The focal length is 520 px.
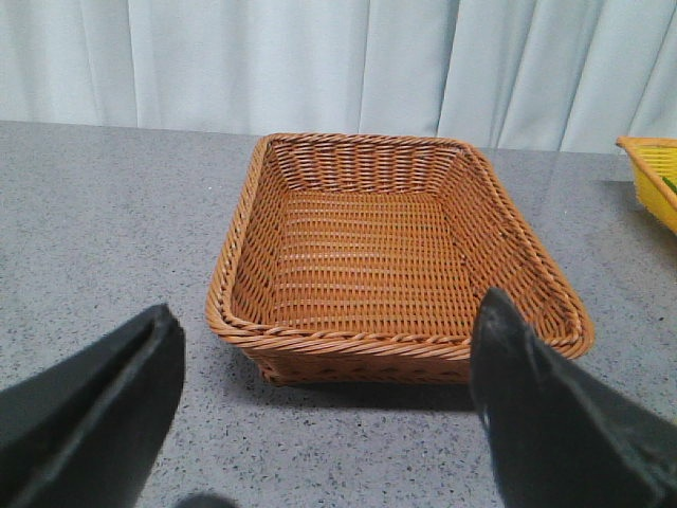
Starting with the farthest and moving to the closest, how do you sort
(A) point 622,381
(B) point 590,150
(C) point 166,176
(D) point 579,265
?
1. (B) point 590,150
2. (C) point 166,176
3. (D) point 579,265
4. (A) point 622,381

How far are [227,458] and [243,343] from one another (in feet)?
0.230

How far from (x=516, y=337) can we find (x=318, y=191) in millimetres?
500

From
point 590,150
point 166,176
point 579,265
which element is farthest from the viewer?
point 590,150

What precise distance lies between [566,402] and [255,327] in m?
0.237

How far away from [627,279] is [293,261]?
0.314 m

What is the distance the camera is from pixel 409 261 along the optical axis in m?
0.473

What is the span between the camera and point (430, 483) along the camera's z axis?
0.298m

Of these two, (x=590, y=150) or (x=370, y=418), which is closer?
(x=370, y=418)

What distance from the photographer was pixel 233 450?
0.308 meters

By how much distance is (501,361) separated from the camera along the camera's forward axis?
0.319ft

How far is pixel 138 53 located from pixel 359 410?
22.50 inches

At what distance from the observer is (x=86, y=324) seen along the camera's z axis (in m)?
0.392

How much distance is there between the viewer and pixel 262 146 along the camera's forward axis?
542mm

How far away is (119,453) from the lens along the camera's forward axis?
0.269 ft

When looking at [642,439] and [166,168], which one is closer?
[642,439]

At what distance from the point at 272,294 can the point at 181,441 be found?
0.446 feet

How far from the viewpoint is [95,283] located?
1.428ft

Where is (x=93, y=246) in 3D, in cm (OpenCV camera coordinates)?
(-22.7, 1.4, 48.3)

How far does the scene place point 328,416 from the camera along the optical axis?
332 millimetres

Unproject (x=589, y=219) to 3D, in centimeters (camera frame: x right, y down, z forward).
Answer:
(28.5, -1.2, 59.4)

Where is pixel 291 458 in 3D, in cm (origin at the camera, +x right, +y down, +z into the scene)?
(-2.8, 13.3, 30.5)

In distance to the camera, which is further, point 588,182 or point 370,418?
point 588,182
